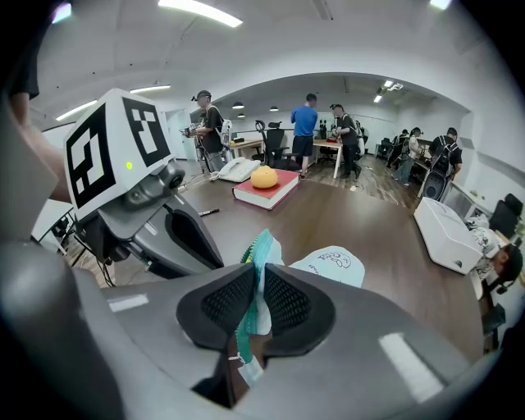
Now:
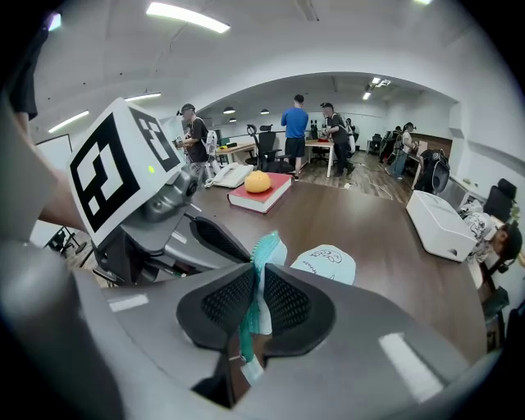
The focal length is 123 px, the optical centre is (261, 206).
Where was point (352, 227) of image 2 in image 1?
[358, 230]
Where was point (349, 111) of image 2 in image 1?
[359, 114]
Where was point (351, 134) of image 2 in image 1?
[361, 137]
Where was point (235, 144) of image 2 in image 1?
[243, 140]
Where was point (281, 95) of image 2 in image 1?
[292, 93]
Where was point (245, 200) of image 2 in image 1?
[250, 195]
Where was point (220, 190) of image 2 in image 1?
[225, 184]
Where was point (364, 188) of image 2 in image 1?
[370, 192]
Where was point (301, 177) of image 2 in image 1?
[307, 176]
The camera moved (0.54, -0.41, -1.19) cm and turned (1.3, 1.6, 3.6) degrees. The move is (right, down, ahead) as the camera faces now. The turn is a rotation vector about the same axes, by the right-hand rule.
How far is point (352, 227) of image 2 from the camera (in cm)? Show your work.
In image 1: (358, 230)
Lens distortion: too large to triangulate
Depth ≈ 31.5 cm
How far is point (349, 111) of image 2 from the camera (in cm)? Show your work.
In image 1: (359, 114)
Lens distortion: too large to triangulate
Depth ≈ 358.9 cm
